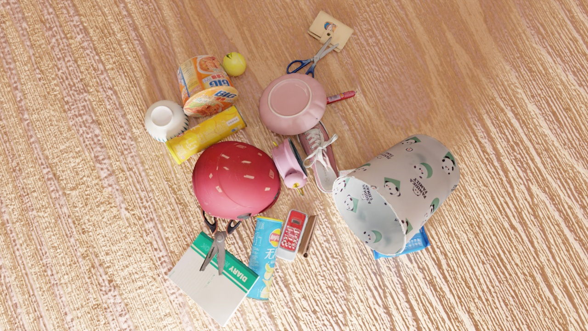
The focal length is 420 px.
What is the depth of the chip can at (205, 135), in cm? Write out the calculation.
Edge pixels: (170, 154), (240, 114)
True span parallel to the image plane ≈ 21.7 cm
Span in the image = √((240 − 170)² + (154 − 114)²) = 81 px
Depth = focal length × true span / span in the image = 420 × 21.7 / 81 = 112.5 cm
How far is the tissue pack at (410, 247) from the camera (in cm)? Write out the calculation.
Edge pixels: (375, 259), (427, 234)
True span parallel to the image plane ≈ 15.5 cm
Span in the image = √((427 − 375)² + (259 − 234)²) = 58 px
Depth = focal length × true span / span in the image = 420 × 15.5 / 58 = 112.2 cm
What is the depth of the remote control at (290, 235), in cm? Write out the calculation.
Edge pixels: (299, 211), (283, 259)
True span parallel to the image plane ≈ 13.8 cm
Span in the image = √((299 − 283)² + (259 − 211)²) = 51 px
Depth = focal length × true span / span in the image = 420 × 13.8 / 51 = 113.6 cm
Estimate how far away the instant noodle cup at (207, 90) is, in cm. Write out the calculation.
Edge pixels: (205, 55), (205, 116)
True span parallel to the image plane ≈ 16.5 cm
Span in the image = 116 − 55 = 61 px
Depth = focal length × true span / span in the image = 420 × 16.5 / 61 = 113.6 cm
